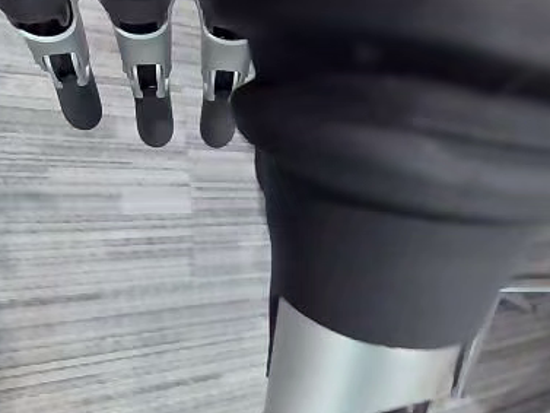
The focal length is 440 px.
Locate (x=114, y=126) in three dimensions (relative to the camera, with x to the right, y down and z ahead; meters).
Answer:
(-0.224, -0.111, 0.590)

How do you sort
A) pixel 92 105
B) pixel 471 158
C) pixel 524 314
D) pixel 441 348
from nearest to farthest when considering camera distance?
pixel 471 158 → pixel 441 348 → pixel 92 105 → pixel 524 314

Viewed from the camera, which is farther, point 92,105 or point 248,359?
point 248,359

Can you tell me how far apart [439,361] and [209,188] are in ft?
1.961

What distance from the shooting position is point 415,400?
0.085m

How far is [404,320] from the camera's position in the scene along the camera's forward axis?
2.96 inches

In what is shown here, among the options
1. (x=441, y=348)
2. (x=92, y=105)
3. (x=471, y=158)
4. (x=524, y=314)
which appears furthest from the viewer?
(x=524, y=314)

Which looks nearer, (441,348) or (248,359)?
(441,348)

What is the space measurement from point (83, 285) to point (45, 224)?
3.63 inches

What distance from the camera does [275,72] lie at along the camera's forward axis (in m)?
0.063

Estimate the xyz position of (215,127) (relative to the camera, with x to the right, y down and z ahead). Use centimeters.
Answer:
(-2.1, -2.7, 14.8)

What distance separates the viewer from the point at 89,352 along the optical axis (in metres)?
0.549

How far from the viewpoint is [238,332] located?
66.8cm

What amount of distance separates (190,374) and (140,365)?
75 mm

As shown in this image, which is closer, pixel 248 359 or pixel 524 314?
pixel 248 359

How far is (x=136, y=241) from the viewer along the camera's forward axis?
59.4 centimetres

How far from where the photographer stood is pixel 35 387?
51.2 cm

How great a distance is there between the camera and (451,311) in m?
0.076

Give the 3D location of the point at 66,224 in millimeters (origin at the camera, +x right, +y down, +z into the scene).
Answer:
(-270, 23, 544)

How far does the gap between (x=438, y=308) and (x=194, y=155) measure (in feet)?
1.988

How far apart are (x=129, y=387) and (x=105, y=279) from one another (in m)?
0.147

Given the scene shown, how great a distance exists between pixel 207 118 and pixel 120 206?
47.9 cm

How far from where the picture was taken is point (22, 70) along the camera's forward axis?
530 mm
